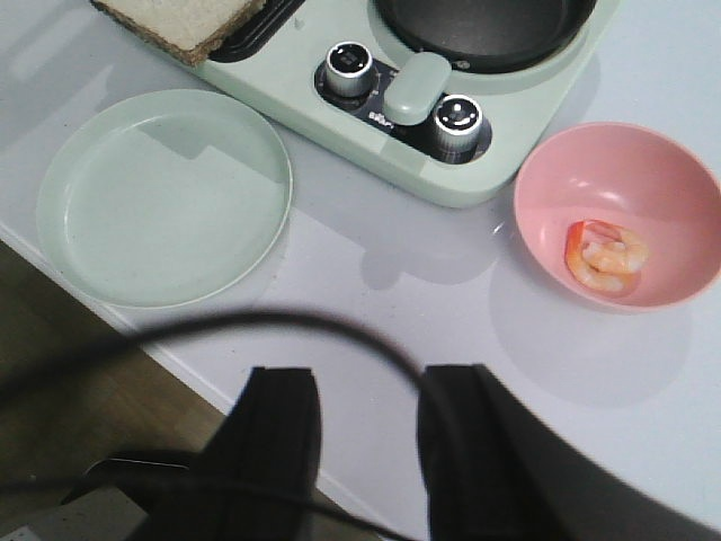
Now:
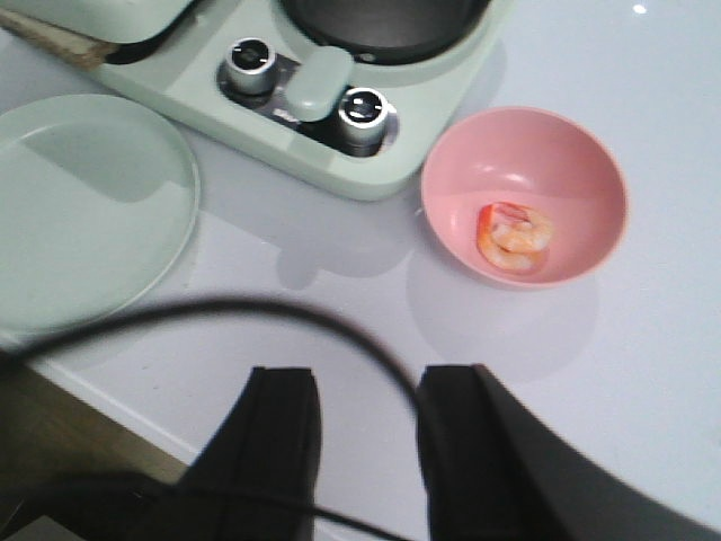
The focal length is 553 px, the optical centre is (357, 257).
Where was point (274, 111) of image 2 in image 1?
[369, 114]
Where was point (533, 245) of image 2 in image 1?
[626, 266]
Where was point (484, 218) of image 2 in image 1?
[575, 234]
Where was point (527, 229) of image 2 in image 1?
[620, 249]
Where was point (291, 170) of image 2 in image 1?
[381, 173]
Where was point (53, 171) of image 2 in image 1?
[157, 161]
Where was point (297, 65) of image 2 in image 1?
[393, 71]
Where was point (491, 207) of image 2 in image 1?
[582, 224]
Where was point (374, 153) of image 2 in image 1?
[465, 161]
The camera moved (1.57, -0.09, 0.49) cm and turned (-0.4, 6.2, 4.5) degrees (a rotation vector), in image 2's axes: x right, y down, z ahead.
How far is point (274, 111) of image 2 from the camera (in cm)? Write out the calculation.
Same point in image 1: (369, 114)
Lens distortion: small
Corrected for the turn = (369, 114) rotated by (0.4, -6.2, -4.5) degrees = (298, 111)
Shift in x = 298 − 274 = 24 px
Pixels from centre = 298 − 357 = -59 px
Depth = (focal length × move right − pixels from centre × move ahead) ÷ shift = (553 × 1.57 − (-59) × 0.49) ÷ 24 = (868.21 − (-28.91)) ÷ 24 = 897.12 ÷ 24 = 37.4 cm
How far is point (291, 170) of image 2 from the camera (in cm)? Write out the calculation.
Same point in image 1: (381, 173)
Lens distortion: small
Corrected for the turn = (381, 173) rotated by (0.4, -6.2, -4.5) degrees = (314, 170)
Shift in x = 314 − 291 = 23 px
Pixels from centre = 314 − 357 = -43 px
Depth = (focal length × move right − pixels from centre × move ahead) ÷ shift = (553 × 1.57 − (-43) × 0.49) ÷ 23 = (868.21 − (-21.07)) ÷ 23 = 889.28 ÷ 23 = 38.7 cm
